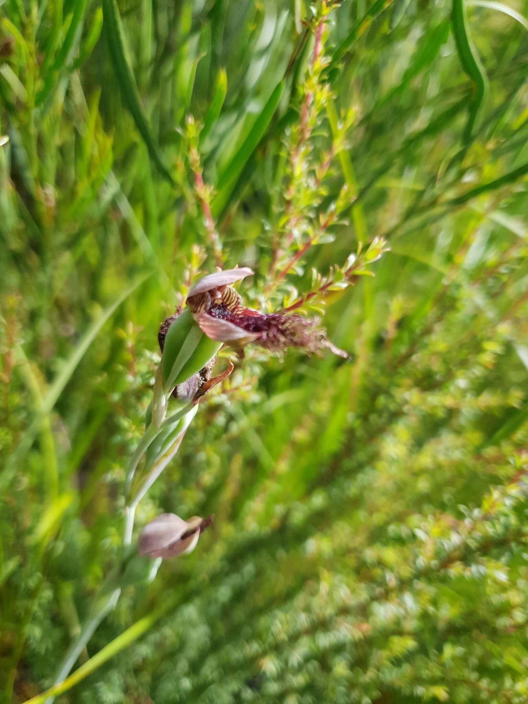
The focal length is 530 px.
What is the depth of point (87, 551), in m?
0.21
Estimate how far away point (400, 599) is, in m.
0.17
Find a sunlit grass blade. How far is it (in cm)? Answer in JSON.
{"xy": [215, 105], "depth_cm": 13.5}
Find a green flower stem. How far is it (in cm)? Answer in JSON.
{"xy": [163, 460], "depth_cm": 11.2}
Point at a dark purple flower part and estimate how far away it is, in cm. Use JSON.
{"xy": [249, 321], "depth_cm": 11.0}
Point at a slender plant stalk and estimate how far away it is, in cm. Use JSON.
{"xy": [132, 504], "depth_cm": 11.6}
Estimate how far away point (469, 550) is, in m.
0.17
